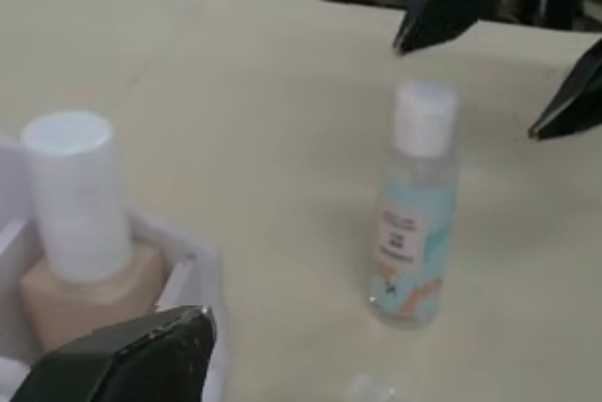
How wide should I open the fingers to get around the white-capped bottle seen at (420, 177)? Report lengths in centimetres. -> 2.8
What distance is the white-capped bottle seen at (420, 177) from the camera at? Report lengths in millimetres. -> 299
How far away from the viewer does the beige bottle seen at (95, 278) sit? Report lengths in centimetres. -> 23.0
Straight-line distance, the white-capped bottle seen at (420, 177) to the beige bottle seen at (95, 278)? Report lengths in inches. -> 4.9
